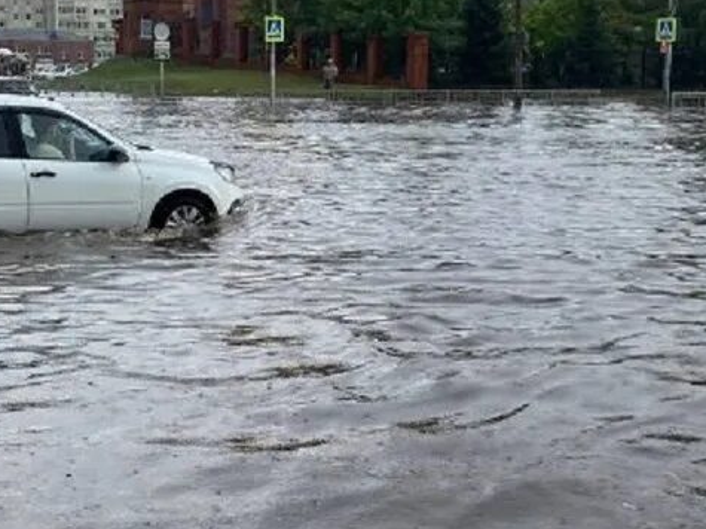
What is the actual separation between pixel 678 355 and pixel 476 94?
57.2 meters

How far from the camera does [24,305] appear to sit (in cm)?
986

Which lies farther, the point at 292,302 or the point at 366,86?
the point at 366,86

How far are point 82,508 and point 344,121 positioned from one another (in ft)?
114

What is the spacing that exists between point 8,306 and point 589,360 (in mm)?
4071

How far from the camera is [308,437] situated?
6703 millimetres

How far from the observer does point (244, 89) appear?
6776cm

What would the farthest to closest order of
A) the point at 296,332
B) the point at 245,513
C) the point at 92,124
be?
the point at 92,124 > the point at 296,332 > the point at 245,513

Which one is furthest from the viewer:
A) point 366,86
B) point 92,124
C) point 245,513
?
point 366,86

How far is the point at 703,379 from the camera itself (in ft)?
26.7

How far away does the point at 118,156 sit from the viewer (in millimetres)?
13009

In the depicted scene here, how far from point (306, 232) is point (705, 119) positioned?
31569 mm

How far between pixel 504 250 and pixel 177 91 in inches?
2248

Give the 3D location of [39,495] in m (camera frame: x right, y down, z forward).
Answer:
(-1.29, 0.95, 5.74)

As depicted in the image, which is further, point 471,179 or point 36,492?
point 471,179

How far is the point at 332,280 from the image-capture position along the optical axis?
11383 mm

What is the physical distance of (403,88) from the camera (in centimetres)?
6900

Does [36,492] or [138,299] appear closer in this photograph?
[36,492]

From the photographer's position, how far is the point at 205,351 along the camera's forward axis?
859 centimetres

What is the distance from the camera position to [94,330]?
29.8 feet

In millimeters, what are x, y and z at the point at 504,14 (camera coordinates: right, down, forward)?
(7865, -13054, 72565)

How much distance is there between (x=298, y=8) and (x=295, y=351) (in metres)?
68.7

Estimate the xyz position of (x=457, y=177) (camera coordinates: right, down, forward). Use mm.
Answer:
(1563, -1324, 21202)
